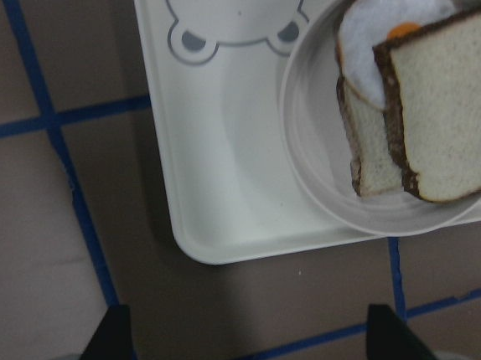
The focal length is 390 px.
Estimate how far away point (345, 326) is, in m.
0.348
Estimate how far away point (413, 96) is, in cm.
25.6
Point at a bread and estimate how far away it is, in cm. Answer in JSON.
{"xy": [429, 67], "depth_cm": 25.1}
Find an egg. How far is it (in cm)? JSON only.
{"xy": [395, 7], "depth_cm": 25.1}
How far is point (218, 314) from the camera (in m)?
0.328
